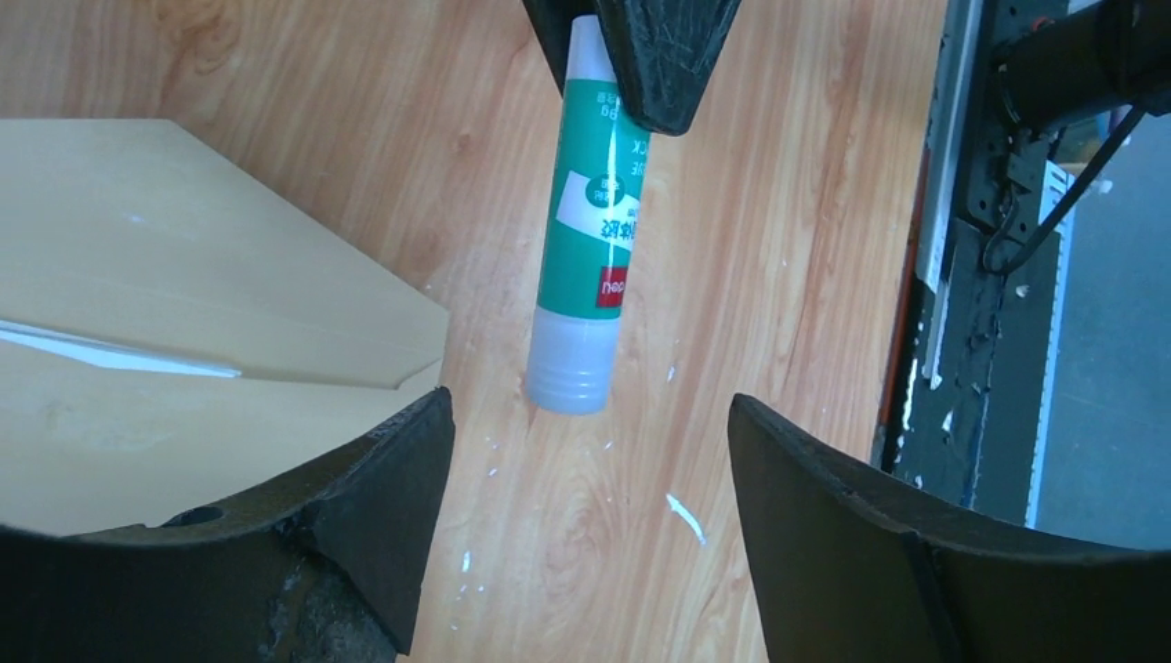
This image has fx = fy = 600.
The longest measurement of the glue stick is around 7.2 cm.
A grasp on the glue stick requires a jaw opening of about 1.8 cm.
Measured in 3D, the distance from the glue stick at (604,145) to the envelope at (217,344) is 17.5 cm.
